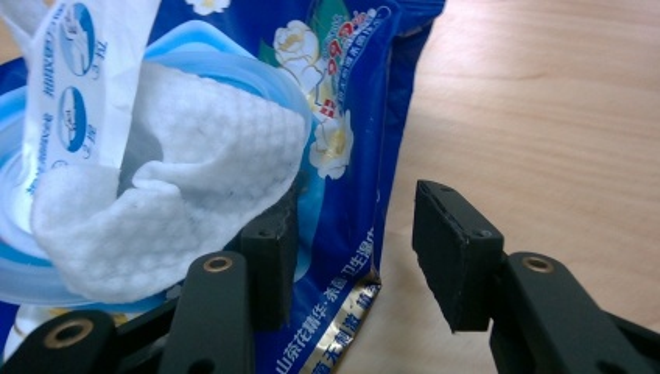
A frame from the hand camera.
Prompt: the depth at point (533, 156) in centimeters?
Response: Approx. 14 cm

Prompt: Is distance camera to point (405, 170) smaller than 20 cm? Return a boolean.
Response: True

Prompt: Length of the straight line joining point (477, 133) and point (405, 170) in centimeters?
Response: Approx. 4 cm

